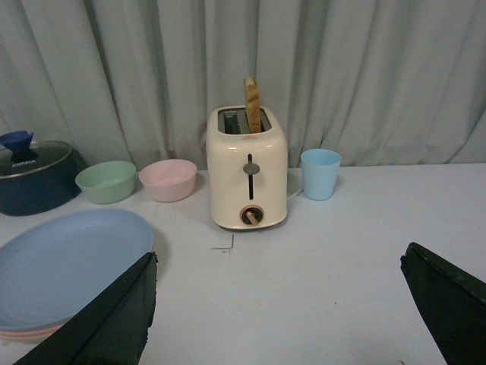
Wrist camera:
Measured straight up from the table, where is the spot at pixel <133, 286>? Its height is 26.4 cm.
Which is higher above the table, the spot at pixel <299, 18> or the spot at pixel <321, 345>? The spot at pixel <299, 18> is higher.
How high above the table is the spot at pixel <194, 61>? Its height is 25.1 cm.
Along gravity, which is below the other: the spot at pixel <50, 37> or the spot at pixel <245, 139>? The spot at pixel <245, 139> is lower.
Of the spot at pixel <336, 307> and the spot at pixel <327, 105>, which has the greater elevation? The spot at pixel <327, 105> is higher.
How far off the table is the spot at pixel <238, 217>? It's 4.0 cm up.
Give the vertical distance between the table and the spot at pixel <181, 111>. It's 15.5 cm up.
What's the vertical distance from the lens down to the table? The camera is at 32.6 cm.
